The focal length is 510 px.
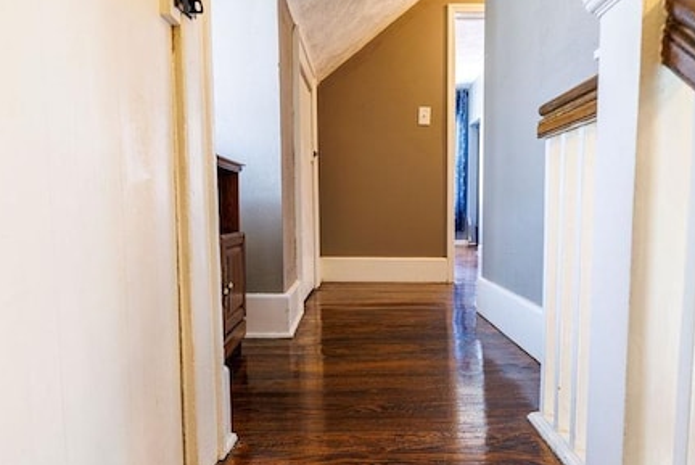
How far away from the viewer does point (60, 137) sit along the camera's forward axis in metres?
0.66

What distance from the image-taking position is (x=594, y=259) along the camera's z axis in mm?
903

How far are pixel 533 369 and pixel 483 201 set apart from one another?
47.4 inches

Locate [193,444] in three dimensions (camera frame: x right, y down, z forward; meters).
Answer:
(-0.31, 0.44, 1.06)

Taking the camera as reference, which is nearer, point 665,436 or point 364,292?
point 665,436

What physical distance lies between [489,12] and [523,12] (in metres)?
0.59

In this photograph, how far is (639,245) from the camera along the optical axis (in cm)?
77

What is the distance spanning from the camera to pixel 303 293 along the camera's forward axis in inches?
114

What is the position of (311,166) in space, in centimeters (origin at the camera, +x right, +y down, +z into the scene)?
(-24, -45, 353)

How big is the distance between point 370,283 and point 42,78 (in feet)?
10.5

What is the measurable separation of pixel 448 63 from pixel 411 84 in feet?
1.00

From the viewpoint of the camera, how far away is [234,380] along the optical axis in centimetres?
170

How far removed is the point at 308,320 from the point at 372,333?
41cm

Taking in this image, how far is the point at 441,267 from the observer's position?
3803 mm

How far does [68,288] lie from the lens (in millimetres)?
666

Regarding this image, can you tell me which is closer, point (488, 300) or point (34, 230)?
point (34, 230)

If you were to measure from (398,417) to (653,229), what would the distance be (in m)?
0.84

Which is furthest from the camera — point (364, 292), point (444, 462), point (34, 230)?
point (364, 292)

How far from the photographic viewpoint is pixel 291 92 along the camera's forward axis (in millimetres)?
2580

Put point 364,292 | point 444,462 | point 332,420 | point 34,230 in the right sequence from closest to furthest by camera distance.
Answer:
point 34,230 → point 444,462 → point 332,420 → point 364,292

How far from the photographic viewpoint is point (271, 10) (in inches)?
84.4

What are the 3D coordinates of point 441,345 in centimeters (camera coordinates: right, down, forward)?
(39, 47, 208)

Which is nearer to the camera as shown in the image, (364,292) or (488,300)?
(488,300)
